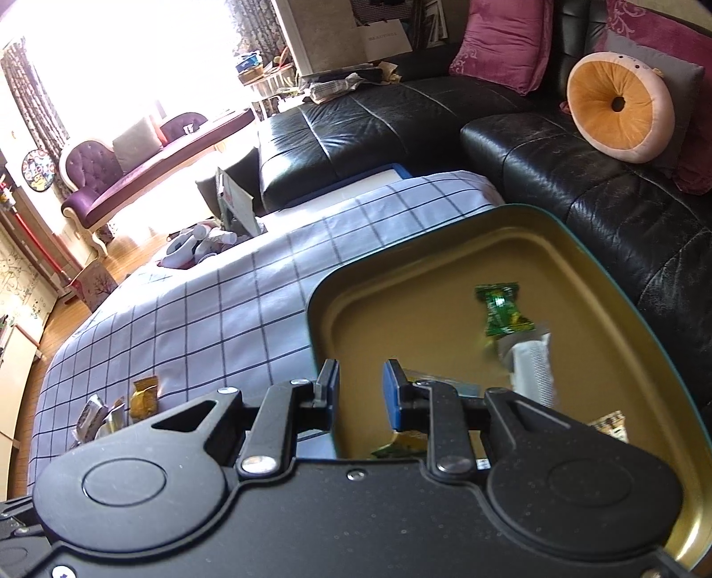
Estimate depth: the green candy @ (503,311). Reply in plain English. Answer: That's 20.2 cm.
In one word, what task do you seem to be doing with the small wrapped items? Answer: Sorting
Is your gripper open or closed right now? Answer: My gripper is open, with a gap between its two fingers.
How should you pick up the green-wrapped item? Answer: Grip it gently around the middle so that the wrapper doesn't tear and the contents aren't crushed.
